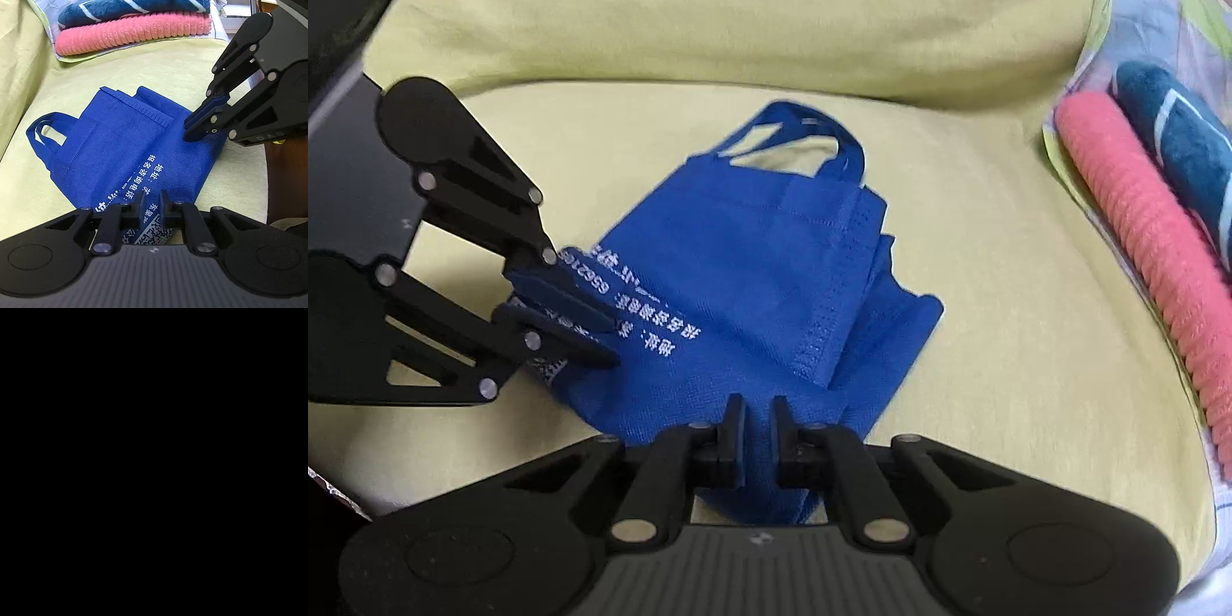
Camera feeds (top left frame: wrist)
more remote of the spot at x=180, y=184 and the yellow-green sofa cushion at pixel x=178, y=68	The yellow-green sofa cushion at pixel x=178, y=68.
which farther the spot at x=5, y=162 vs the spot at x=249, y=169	The spot at x=5, y=162.
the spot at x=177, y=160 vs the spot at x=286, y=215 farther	The spot at x=286, y=215.
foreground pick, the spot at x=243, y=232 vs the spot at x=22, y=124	The spot at x=243, y=232.
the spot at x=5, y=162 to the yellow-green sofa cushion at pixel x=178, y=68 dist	42.2 cm.
